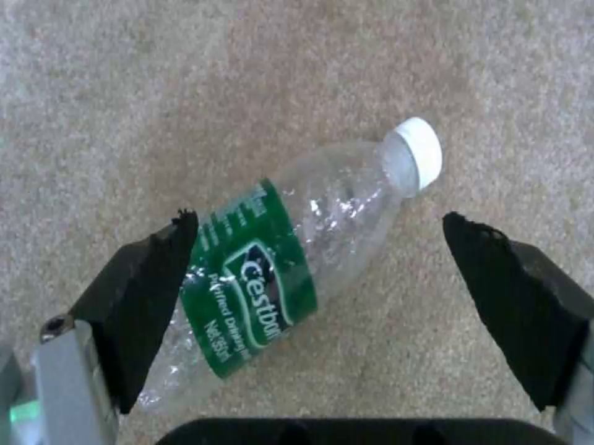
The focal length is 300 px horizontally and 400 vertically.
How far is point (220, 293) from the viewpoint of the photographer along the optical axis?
132 millimetres

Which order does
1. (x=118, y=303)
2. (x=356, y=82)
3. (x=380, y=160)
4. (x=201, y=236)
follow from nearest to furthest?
(x=118, y=303) < (x=201, y=236) < (x=380, y=160) < (x=356, y=82)

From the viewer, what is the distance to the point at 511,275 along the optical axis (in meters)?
0.089

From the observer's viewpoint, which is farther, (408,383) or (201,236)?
(408,383)

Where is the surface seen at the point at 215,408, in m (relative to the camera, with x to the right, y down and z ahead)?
(-0.049, 0.083, 0.179)

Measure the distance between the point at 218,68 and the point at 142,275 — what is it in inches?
6.04

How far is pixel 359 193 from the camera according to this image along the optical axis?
0.548 ft

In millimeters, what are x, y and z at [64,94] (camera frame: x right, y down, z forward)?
(-156, -66, 200)

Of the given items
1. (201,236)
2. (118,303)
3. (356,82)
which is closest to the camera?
(118,303)

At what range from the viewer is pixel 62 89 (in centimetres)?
20.0

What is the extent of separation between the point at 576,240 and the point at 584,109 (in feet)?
0.250

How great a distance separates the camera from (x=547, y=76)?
223 mm

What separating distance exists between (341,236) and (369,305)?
0.052m

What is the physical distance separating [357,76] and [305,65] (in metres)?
0.038

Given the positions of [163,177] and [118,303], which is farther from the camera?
[163,177]

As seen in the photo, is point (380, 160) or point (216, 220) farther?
point (380, 160)

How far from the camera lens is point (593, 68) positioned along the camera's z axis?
22.6cm

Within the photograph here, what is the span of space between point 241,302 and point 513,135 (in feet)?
0.694

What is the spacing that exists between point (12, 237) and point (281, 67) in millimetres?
190

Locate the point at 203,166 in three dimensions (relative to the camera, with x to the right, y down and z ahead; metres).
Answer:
(-0.062, -0.029, 0.199)

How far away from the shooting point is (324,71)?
213 millimetres

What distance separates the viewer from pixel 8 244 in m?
0.185

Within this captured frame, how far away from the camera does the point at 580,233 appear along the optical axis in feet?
0.680
